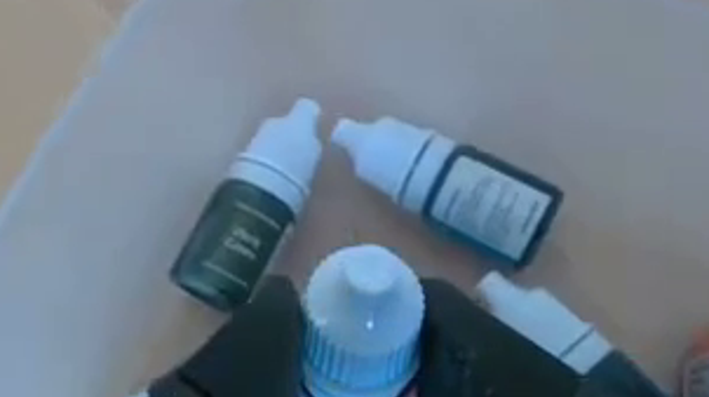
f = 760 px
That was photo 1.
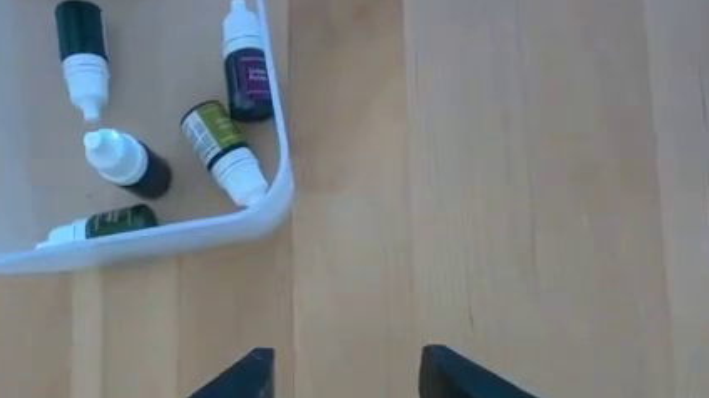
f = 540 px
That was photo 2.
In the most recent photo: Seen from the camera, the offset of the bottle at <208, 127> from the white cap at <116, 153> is 30 mm right, 13 mm up and 15 mm forward.
